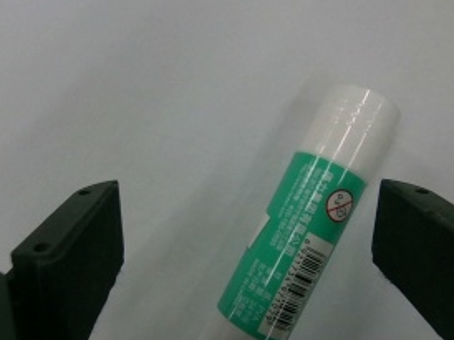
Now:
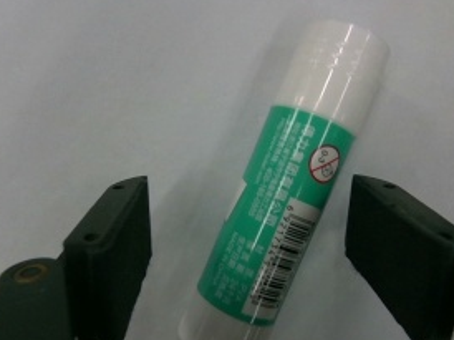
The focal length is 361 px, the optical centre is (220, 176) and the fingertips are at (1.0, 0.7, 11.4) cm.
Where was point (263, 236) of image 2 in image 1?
[282, 264]
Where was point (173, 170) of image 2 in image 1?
[201, 198]
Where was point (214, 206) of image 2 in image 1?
[237, 234]
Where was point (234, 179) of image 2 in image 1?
[258, 212]
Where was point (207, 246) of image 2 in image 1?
[229, 268]
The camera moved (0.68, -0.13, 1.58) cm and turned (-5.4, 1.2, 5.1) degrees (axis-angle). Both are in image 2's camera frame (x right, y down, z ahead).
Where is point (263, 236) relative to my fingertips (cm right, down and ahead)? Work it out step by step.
Match in image 1: (282, 264)
Lens distortion: small
Corrected for the turn = (282, 264) rotated by (5.4, -1.2, -5.1) degrees = (279, 223)
Parallax in x = 279 - 263 = 16 px
Pixels from centre = 279 - 220 = 59 px
Depth = (focal length · move right - pixels from centre · move ahead) / parallax = (361 · 0.68 - 59 · 1.58) / 16 = (245.48 - 93.22) / 16 = 152.26 / 16 = 9.5 cm
Right of the camera = (x - centre x) · depth / focal length = (263 - 220) · 9.5 / 361 = 1.1 cm
Down from the camera = (y - centre y) · depth / focal length = (236 - 176) · 9.5 / 361 = 1.6 cm
From the fingertips = (right, down, depth) - fingertips = (1.1, 1.6, 9.5) - (1.0, 0.7, 11.4) = (0.1, 0.9, -1.9) cm
If I closed now, would that point be between the fingertips? yes
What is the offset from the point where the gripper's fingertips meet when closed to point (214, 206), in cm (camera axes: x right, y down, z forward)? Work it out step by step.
Match in image 1: (237, 234)
Lens distortion: small
Corrected for the turn = (237, 234) rotated by (5.4, -1.2, -5.1) degrees = (233, 198)
Parallax in x = 233 - 214 = 19 px
Pixels from centre = 233 - 220 = 13 px
Depth = (focal length · move right - pixels from centre · move ahead) / parallax = (361 · 0.68 - 13 · 1.58) / 19 = (245.48 - 20.54) / 19 = 224.94 / 19 = 11.8 cm
Right of the camera = (x - centre x) · depth / focal length = (214 - 220) · 11.8 / 361 = -0.2 cm
Down from the camera = (y - centre y) · depth / focal length = (206 - 176) · 11.8 / 361 = 1.0 cm
From the fingertips = (right, down, depth) - fingertips = (-0.2, 1.0, 11.8) - (1.0, 0.7, 11.4) = (-1.2, 0.3, 0.4) cm
If I closed now, would that point be between the fingertips? yes
